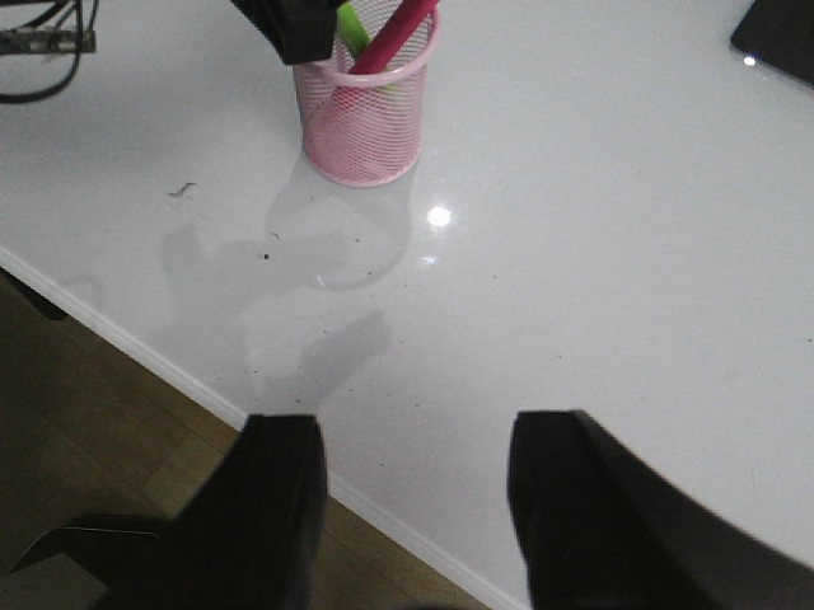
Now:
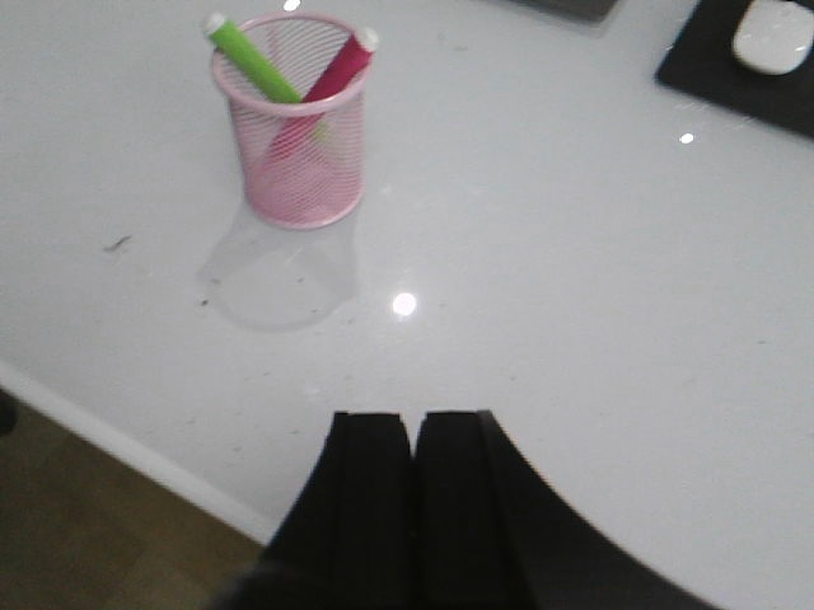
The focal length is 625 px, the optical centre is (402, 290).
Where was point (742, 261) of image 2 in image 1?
[794, 247]
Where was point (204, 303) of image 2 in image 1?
[265, 256]
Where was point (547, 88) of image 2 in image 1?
[618, 40]
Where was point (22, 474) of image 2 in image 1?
[76, 358]
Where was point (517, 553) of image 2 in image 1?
on the gripper
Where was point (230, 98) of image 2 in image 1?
hidden
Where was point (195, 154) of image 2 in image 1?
[256, 98]
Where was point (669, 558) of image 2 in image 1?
hidden
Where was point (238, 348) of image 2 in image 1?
[298, 305]
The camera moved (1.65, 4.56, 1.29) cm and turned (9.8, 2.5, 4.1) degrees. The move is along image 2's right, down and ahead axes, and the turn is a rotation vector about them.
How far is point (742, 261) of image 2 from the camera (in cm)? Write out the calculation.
Same point in image 1: (794, 247)
Lens distortion: small
Without the rotation = (794, 247) rotated by (-9.8, -2.5, -4.1) degrees = (757, 328)
Shift in y = 328 - 261 = 67 px
Pixels from centre = 328 - 290 = 38 px
Depth = (focal length * move down - pixels from centre * move ahead) / shift = (625 * 4.56 - 38 * 1.29) / 67 = (2850 - 49.02) / 67 = 2800.98 / 67 = 41.8 cm
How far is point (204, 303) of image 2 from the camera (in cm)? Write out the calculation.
Same point in image 1: (265, 256)
Lens distortion: small
Without the rotation = (265, 256) rotated by (-9.8, -2.5, -4.1) degrees = (237, 375)
Shift in y = 375 - 303 = 72 px
Pixels from centre = 375 - 290 = 85 px
Depth = (focal length * move down - pixels from centre * move ahead) / shift = (625 * 4.56 - 85 * 1.29) / 72 = (2850 - 109.65) / 72 = 2740.35 / 72 = 38.1 cm
